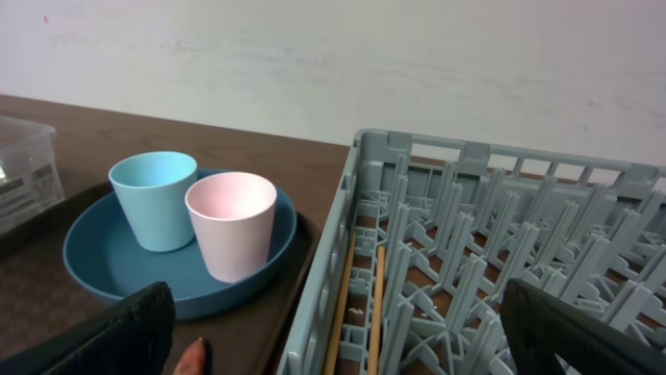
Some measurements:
Sorting detections by x ascending, would the blue plate at pixel column 111, row 266 come after or before an object sitting exactly at the image centre?
1) before
2) after
1
If the camera had to face the blue plate at pixel column 111, row 266 squarely, which way would it rotate, left or right?
1) right
2) left
2
Which way should a virtual pan shift the view, left or right, so that the brown tray at pixel column 47, row 303 drifts toward the edge?
1) right
2) left
1
